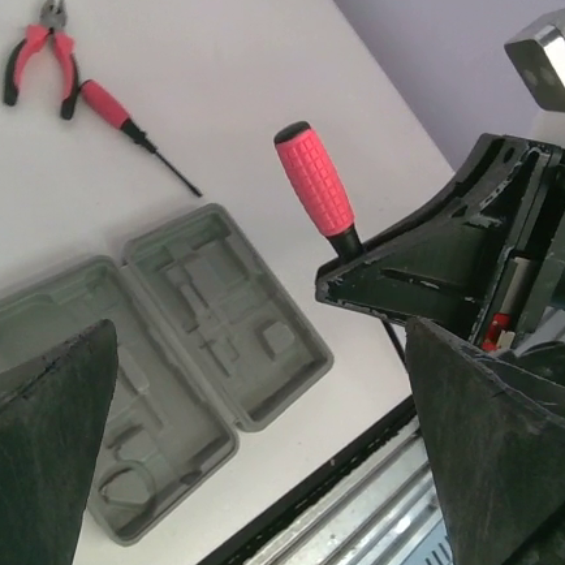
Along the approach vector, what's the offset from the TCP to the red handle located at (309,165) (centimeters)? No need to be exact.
~10 centimeters
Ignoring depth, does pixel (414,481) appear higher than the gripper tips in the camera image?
no
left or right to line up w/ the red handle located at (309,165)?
right
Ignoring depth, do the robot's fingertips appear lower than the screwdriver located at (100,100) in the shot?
yes
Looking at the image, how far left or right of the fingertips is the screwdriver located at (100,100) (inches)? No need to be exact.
left: 7 inches
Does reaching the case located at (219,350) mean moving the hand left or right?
left
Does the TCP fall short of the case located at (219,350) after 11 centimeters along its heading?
yes
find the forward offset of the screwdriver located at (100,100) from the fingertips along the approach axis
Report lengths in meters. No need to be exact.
~0.38 meters
